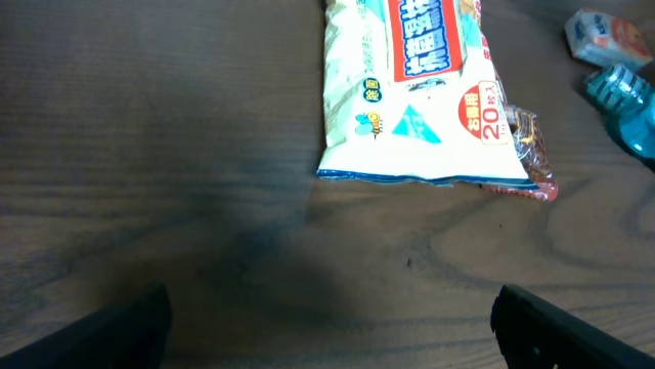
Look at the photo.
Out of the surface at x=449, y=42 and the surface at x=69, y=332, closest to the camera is the surface at x=69, y=332.
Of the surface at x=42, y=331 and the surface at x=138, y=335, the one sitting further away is the surface at x=42, y=331.
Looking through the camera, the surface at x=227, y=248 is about 16.8 centimetres away.
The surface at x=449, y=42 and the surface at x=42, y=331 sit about 24.9 centimetres from each other.
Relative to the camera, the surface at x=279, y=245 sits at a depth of 17.6 centimetres.
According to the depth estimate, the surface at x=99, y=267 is 14.9 centimetres from the camera.
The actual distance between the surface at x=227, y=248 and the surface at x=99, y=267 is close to 5.6 centimetres.
